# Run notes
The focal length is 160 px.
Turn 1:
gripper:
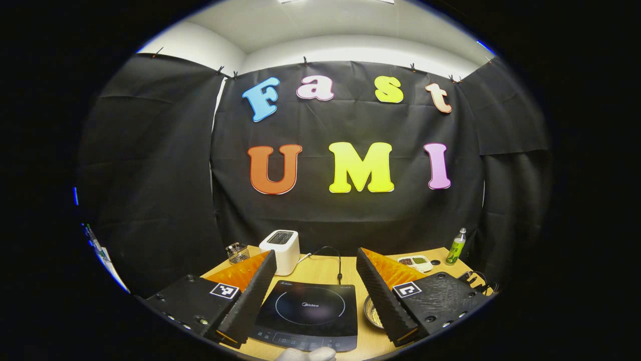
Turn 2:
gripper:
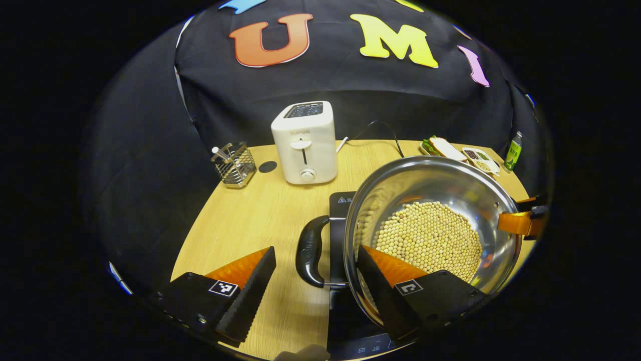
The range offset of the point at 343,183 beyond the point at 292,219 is 6.1 centimeters.
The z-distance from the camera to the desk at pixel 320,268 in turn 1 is 58.9 centimeters.
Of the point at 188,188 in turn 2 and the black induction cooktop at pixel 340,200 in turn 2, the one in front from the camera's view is the black induction cooktop at pixel 340,200 in turn 2.
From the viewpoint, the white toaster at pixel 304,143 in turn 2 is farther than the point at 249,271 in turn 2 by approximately 17.5 centimeters.
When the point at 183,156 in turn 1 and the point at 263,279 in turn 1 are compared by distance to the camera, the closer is the point at 263,279 in turn 1.
